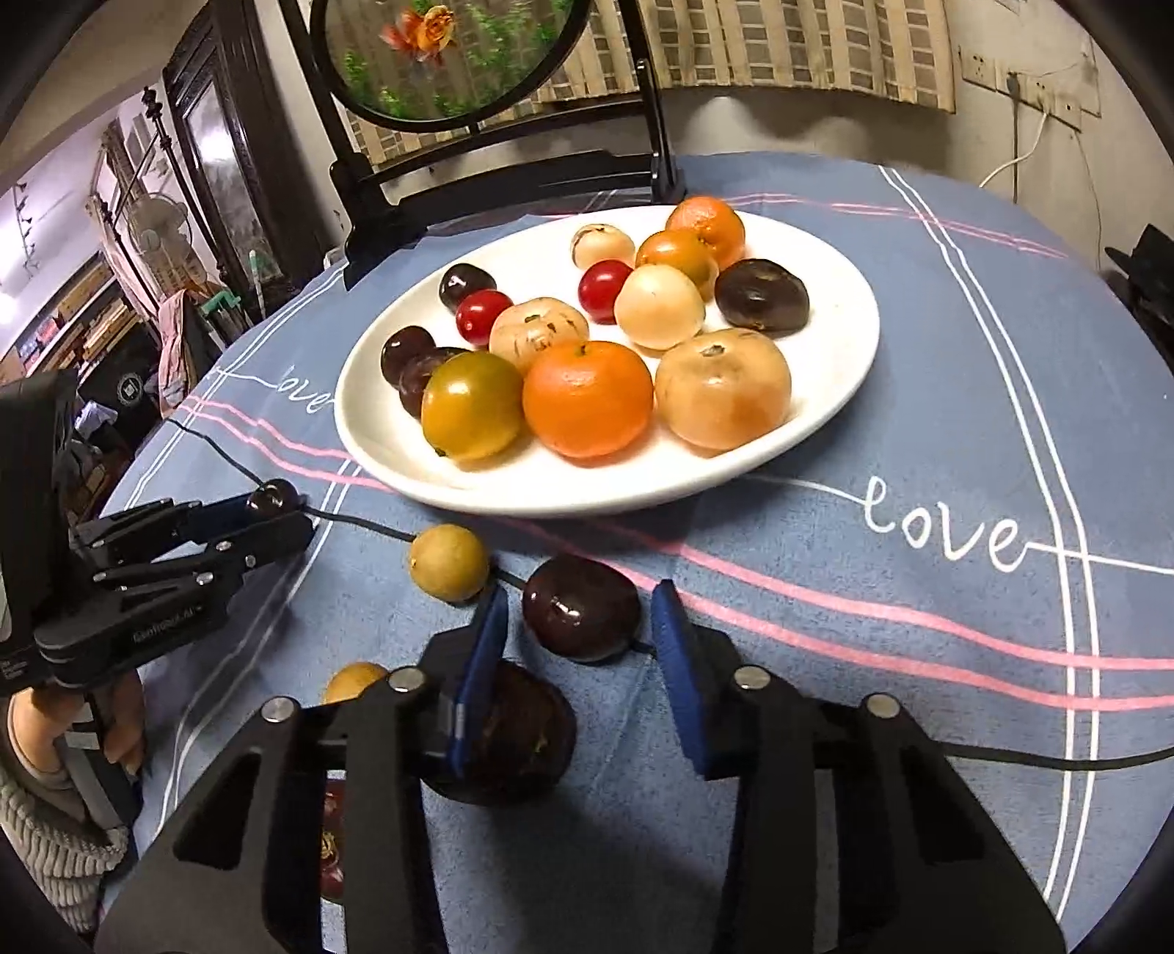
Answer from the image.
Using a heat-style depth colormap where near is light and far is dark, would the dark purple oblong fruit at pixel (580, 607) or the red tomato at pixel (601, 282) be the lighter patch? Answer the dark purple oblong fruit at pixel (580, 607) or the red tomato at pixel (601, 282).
the dark purple oblong fruit

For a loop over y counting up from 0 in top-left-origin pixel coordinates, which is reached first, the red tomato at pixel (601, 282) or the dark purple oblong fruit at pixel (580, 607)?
the red tomato

